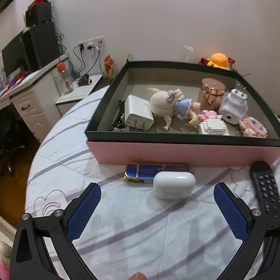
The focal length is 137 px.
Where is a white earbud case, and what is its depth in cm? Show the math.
Position in the image: (173, 184)
Endpoints: (152, 185), (195, 186)
Span in the image = sqrt((195 - 152)^2 + (186 - 185)^2) = 43 px
Physical span: about 4.3 cm
Distance = focal length * physical span / span in the image = 137 * 4.3 / 43 = 13.7 cm
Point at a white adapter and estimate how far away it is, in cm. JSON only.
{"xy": [233, 107], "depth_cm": 19.9}
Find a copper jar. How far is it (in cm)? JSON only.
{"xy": [212, 93], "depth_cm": 21.0}
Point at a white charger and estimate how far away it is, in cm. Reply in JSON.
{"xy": [138, 114], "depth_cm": 18.5}
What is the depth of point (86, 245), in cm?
10.5
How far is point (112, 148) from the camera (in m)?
0.150
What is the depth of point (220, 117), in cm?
19.8
